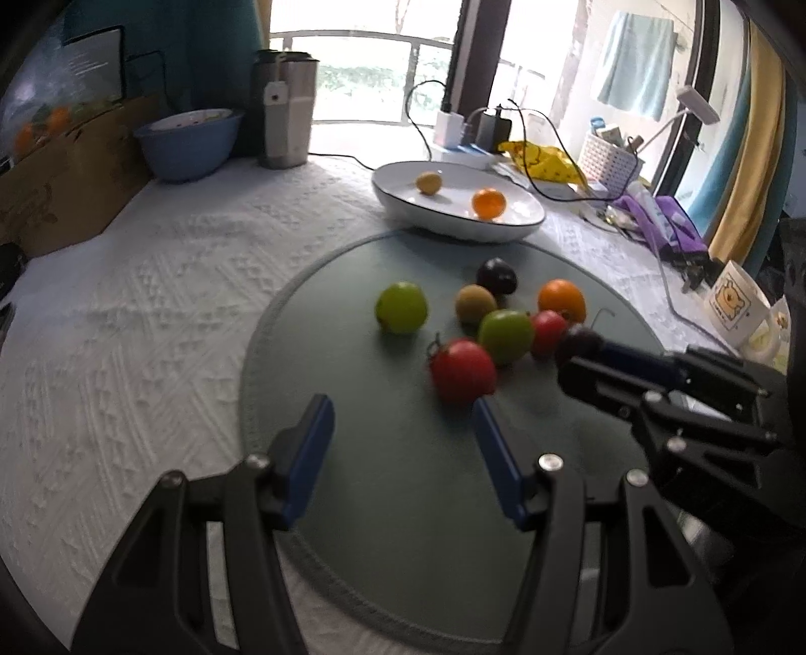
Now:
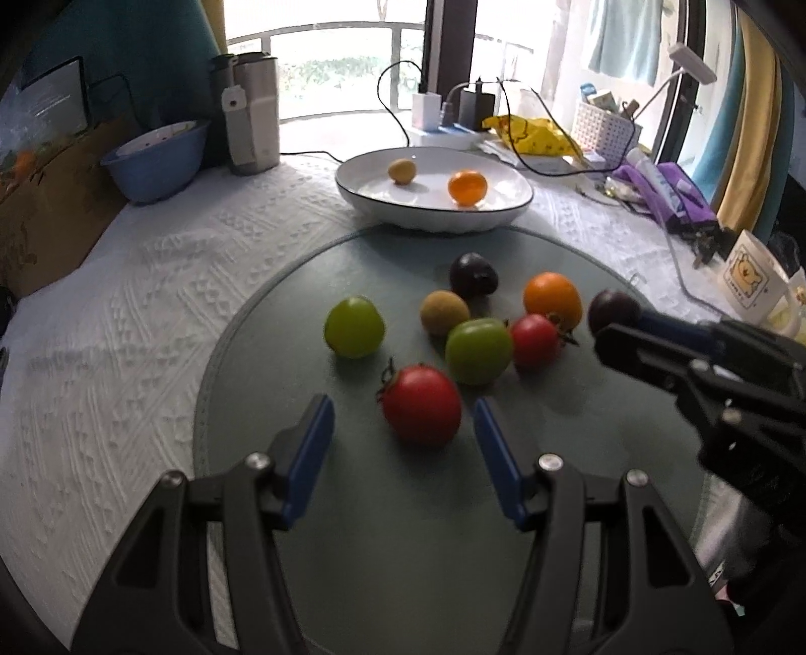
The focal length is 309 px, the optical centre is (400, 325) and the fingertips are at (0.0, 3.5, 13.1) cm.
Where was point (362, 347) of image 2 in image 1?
[410, 324]
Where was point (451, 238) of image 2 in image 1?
[473, 246]
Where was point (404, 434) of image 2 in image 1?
[450, 397]
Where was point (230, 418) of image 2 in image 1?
[280, 381]
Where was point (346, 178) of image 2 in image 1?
[383, 182]
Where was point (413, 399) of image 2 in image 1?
[460, 366]
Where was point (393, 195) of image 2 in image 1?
[424, 202]
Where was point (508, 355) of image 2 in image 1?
[530, 340]
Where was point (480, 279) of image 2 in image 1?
[503, 280]
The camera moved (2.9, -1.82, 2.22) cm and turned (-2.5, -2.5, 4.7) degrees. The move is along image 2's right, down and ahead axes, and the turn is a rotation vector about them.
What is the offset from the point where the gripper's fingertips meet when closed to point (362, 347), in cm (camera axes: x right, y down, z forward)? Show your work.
Same point in image 1: (410, 324)
Lens distortion: small
Without the rotation = (410, 324) rotated by (2.5, 2.5, -4.7) degrees = (423, 309)
Disparity in x = 423 - 362 = 61 px
Pixels from centre = 423 - 400 = 23 px
Depth = (focal length * move right - pixels from centre * move ahead) / disparity = (309 * 2.9 - 23 * 2.22) / 61 = (896.1 - 51.06) / 61 = 845.04 / 61 = 13.9 cm
Right of the camera = (x - centre x) * depth / focal length = (362 - 400) * 13.9 / 309 = -1.7 cm
Down from the camera = (y - centre y) * depth / focal length = (347 - 325) * 13.9 / 309 = 1.0 cm
From the fingertips = (right, down, depth) - fingertips = (-1.7, 1.0, 13.9) - (0.0, 3.5, 13.1) = (-1.7, -2.5, 0.8) cm
Would the fingertips close on that exact spot? no
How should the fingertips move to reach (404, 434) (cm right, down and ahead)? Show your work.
Same point in image 1: (450, 397)
Lens distortion: small
Without the rotation = (450, 397) rotated by (2.5, 2.5, -4.7) degrees = (469, 379)
Disparity in x = 469 - 404 = 65 px
Pixels from centre = 469 - 400 = 69 px
Depth = (focal length * move right - pixels from centre * move ahead) / disparity = (309 * 2.9 - 69 * 2.22) / 65 = (896.1 - 153.18) / 65 = 742.92 / 65 = 11.4 cm
Right of the camera ≈ 0.2 cm
Down from the camera ≈ 4.2 cm
From the fingertips = (right, down, depth) - fingertips = (0.2, 4.2, 11.4) - (0.0, 3.5, 13.1) = (0.2, 0.7, -1.7) cm
Would the fingertips close on that exact spot? yes
